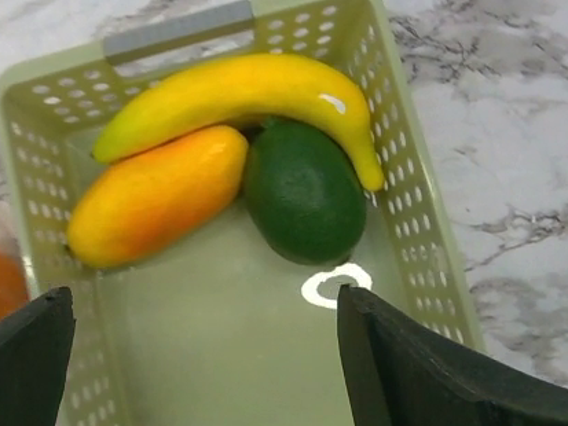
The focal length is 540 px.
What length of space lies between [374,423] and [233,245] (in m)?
0.236

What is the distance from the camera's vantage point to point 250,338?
33.8cm

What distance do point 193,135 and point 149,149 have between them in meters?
0.027

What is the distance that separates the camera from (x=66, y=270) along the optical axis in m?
0.298

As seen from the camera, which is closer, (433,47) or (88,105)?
(88,105)

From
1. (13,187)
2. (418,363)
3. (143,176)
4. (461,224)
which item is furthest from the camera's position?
(461,224)

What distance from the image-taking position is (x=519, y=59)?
370 mm

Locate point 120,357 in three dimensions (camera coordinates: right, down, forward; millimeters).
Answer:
(-104, 92, 332)

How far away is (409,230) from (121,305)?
7.18 inches

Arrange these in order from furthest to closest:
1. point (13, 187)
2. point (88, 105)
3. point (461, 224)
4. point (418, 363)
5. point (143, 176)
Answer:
point (461, 224)
point (88, 105)
point (143, 176)
point (13, 187)
point (418, 363)

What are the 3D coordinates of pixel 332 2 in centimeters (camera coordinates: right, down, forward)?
(2.4, -11.0, 28.7)

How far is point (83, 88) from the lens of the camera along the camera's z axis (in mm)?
297

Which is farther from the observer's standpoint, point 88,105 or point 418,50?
point 418,50

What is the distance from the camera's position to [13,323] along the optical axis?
4.22 inches

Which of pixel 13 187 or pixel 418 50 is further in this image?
pixel 418 50

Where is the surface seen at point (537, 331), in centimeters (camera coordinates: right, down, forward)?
(15.7, 7.5, 35.0)

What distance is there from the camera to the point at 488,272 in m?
0.353

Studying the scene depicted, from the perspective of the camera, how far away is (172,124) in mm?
290

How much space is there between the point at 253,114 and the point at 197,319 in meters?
0.133

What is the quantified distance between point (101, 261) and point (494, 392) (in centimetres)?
25.6

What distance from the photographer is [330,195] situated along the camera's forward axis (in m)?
0.287

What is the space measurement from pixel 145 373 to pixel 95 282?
2.60 inches

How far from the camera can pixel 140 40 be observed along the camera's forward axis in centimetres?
27.5
